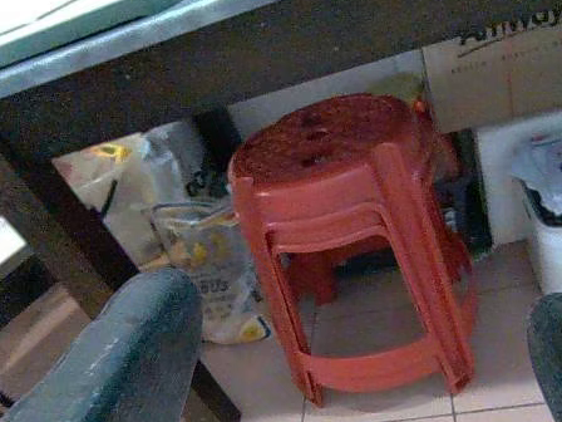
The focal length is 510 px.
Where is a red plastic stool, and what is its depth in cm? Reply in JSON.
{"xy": [333, 178], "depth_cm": 68.3}
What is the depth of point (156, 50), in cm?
49.4
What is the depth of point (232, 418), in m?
1.000
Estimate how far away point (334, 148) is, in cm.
73.9
